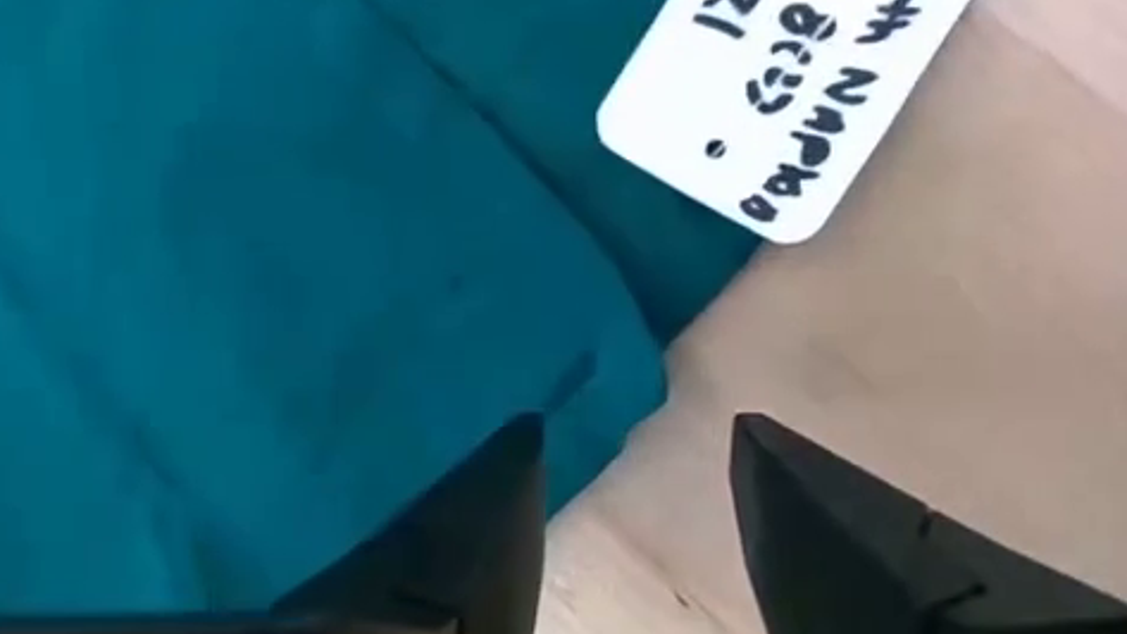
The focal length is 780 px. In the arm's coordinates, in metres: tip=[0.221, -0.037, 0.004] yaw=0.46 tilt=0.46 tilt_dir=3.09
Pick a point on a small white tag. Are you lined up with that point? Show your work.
Small white tag: at (799, 67)
Spot straight below the gripper: (685, 421)
Error right in the image ≈ 0.015 m
Error up in the image ≈ 0.054 m
Image right, in the arm's axes = (cos(yaw), sin(yaw)) = (cos(0.46), sin(0.46)) = (0.896, 0.444)
Image up, in the arm's axes = (-sin(yaw), cos(yaw)) = (-0.444, 0.896)
Move = error right × image right + error up × image up = 0.015 × (0.896, 0.444) + 0.054 × (-0.444, 0.896) = (-0.011, 0.055) m
New position = tip + move = (0.221, -0.037) + (-0.011, 0.055) = (0.210, 0.018) m
Length of the move = √((-0.011)² + 0.055²) = 0.056 m
Lined up (within 0.02 m)? 0.056 ≥ 0.02, so no
